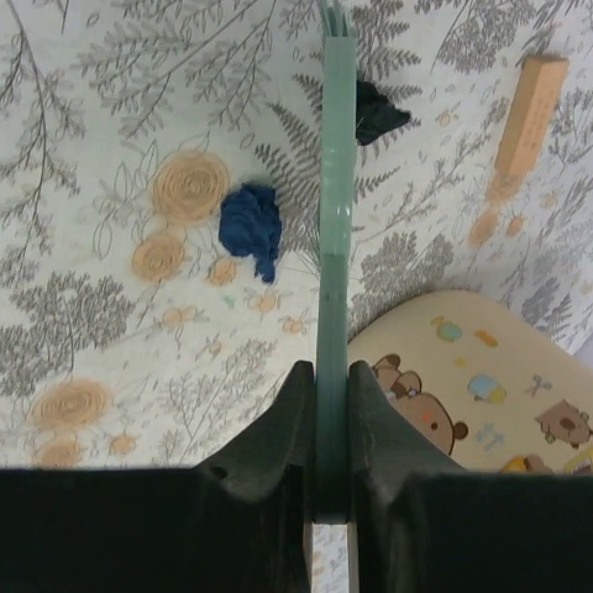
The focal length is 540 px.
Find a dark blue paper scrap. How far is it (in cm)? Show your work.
Location: (251, 229)
Endpoints: (218, 227), (281, 235)
Apparent span = √((281 − 218)² + (235 − 227)²) = 64 px
Actual span ≈ 3.5 cm
Depth = focal length × actual span ÷ apparent span = 540 × 3.5 ÷ 64 = 29.5 cm
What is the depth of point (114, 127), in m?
0.225
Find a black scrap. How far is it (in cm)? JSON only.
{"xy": [378, 111], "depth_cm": 28.2}
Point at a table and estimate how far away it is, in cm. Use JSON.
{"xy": [29, 148], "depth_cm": 21.3}
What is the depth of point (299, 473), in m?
0.072
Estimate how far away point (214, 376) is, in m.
0.352
